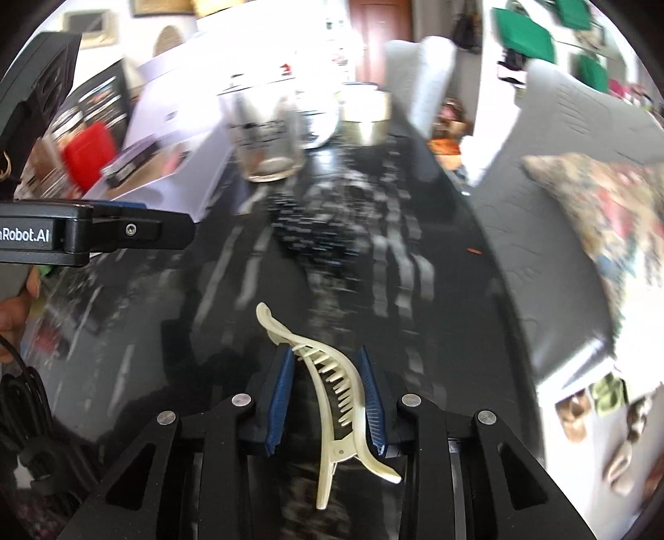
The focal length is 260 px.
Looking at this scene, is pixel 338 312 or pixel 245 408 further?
pixel 338 312

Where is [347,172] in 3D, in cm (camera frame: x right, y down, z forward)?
(2.3, -12.0, 25.8)

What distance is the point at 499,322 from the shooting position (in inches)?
5.29

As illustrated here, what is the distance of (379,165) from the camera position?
266mm

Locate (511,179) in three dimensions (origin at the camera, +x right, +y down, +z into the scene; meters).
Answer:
(0.300, -0.169, 0.309)

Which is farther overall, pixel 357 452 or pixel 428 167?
pixel 428 167

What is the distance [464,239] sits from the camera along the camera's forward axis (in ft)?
0.597

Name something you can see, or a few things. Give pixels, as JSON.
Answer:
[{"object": "brown door", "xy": [379, 29]}]

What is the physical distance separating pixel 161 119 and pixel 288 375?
49.1 centimetres

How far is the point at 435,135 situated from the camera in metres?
1.711

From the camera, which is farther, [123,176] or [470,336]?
[123,176]

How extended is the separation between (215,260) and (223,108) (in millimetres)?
150

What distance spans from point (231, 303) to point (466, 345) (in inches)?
5.88

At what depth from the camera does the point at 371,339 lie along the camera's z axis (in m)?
0.138

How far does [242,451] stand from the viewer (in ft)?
0.198

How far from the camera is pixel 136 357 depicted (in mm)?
139

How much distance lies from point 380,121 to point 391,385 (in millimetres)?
444

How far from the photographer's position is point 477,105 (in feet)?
4.282
